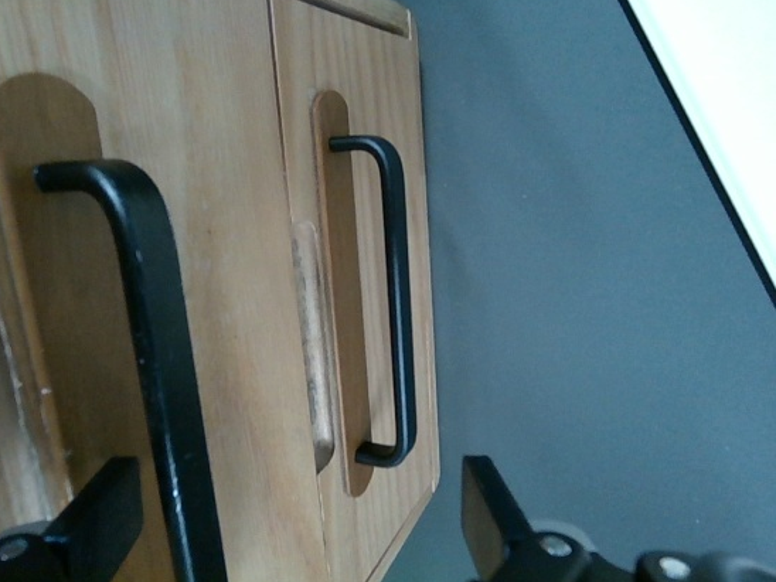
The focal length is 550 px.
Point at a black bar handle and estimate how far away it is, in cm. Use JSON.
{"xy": [126, 193], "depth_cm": 12.2}
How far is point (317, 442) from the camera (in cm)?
26.5
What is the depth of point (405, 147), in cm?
34.5
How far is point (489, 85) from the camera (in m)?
0.344
